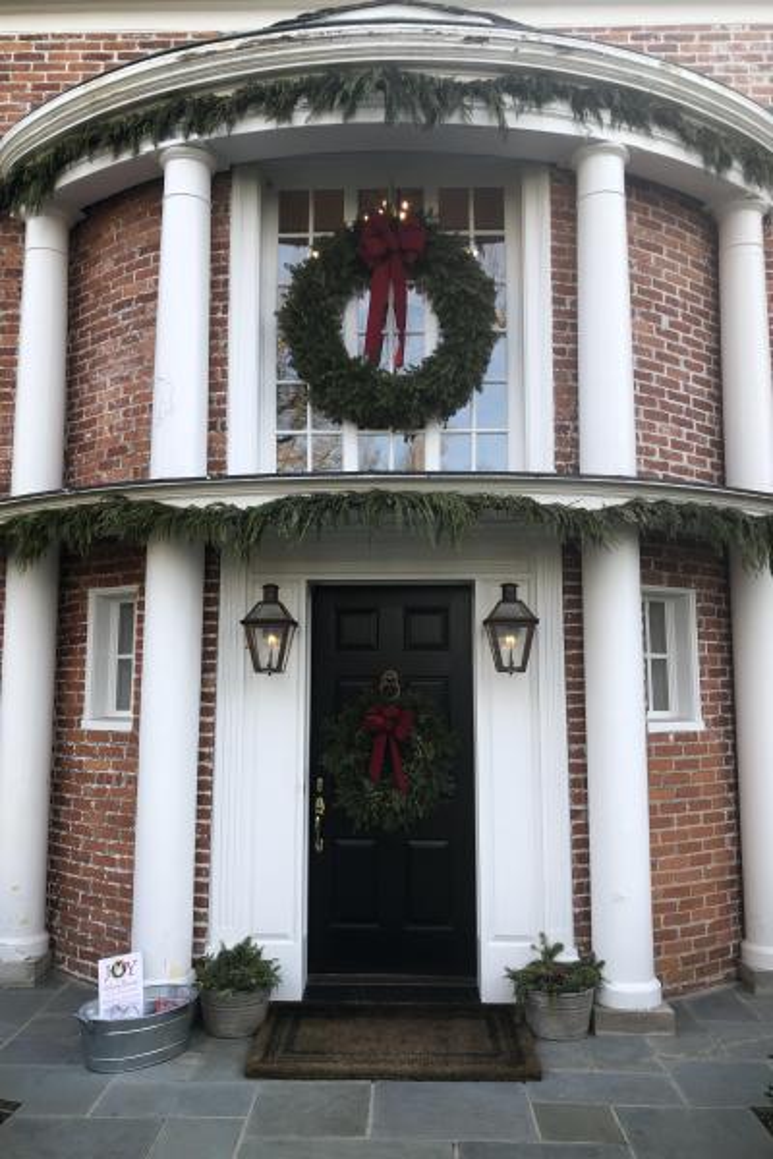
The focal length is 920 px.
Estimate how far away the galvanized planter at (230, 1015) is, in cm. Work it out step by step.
Edges: (200, 1008), (268, 1008)
Actual span ~ 37.8 cm
Span in the image = 268 - 200 = 68 px
Distance from the camera = focal length * actual span / span in the image = 920 * 37.8 / 68 = 511.4 cm
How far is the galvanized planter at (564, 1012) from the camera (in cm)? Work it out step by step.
Edges: (525, 1015), (592, 1015)
Actual span ~ 37.2 cm
Span in the image = 592 - 525 = 67 px
Distance from the camera = focal length * actual span / span in the image = 920 * 37.2 / 67 = 510.8 cm
